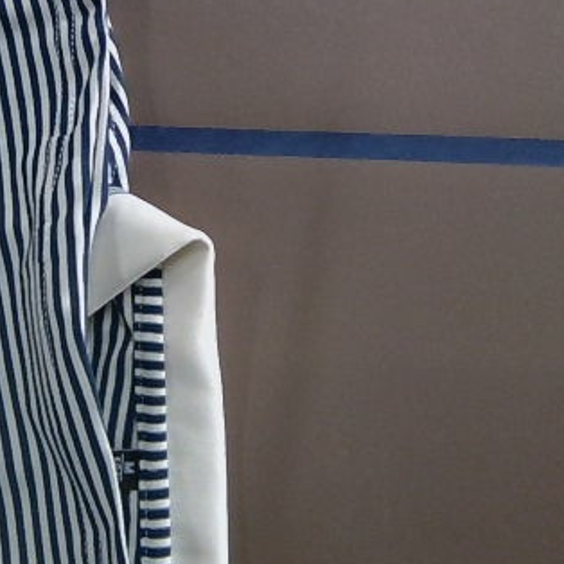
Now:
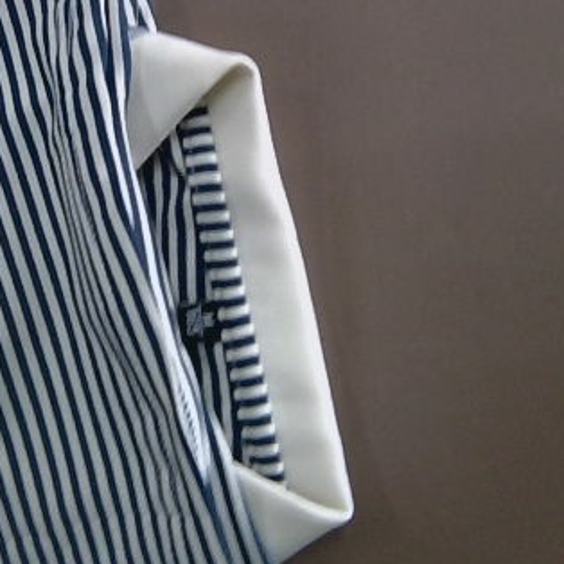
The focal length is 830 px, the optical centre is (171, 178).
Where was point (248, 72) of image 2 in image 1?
[204, 248]
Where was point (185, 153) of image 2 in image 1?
[136, 309]
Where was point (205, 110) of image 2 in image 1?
[160, 274]
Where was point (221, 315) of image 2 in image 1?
[142, 465]
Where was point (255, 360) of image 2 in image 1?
[166, 513]
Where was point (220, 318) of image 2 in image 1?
[140, 468]
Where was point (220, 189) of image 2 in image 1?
[161, 349]
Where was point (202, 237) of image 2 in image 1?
[137, 390]
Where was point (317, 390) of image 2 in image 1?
[216, 549]
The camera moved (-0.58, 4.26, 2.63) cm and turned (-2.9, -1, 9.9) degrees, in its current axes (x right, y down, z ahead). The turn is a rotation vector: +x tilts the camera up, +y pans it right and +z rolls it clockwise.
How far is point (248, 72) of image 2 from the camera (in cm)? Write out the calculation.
In image 1: (204, 248)
Lens distortion: small
Without the rotation = (204, 248) rotated by (2.9, 1, -9.9) degrees = (226, 198)
Disparity in y = 198 - 72 = 126 px
Pixels from centre = 198 - 178 = 20 px
Depth = (focal length · move down - pixels from centre · move ahead) / disparity = (830 · 4.26 - 20 · 2.63) / 126 = (3535.8 - 52.6) / 126 = 3483.2 / 126 = 27.6 cm
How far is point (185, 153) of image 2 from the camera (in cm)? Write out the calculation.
In image 1: (136, 309)
Lens distortion: small
Without the rotation = (136, 309) rotated by (2.9, 1, -9.9) degrees = (170, 269)
Disparity in y = 269 - 153 = 116 px
Pixels from centre = 269 - 178 = 91 px
Depth = (focal length · move down - pixels from centre · move ahead) / disparity = (830 · 4.26 - 91 · 2.63) / 116 = (3535.8 - 239.33) / 116 = 3296.47 / 116 = 28.4 cm
